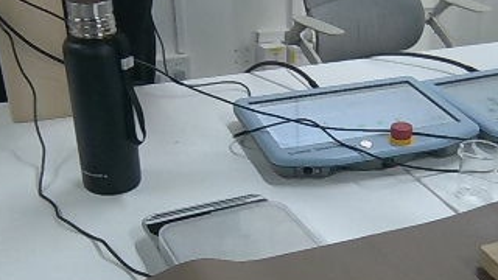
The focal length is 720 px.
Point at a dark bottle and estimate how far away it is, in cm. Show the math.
Pixel: (101, 97)
Edge pixels: (71, 97), (128, 89)
Apparent size = √((128 − 71)² + (97 − 89)²) = 58 px
True size ≈ 6.5 cm
Depth = focal length × true size ÷ apparent size = 720 × 6.5 ÷ 58 = 80.7 cm
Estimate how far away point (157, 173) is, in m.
0.92
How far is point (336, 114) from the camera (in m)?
1.01
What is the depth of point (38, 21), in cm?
98.4
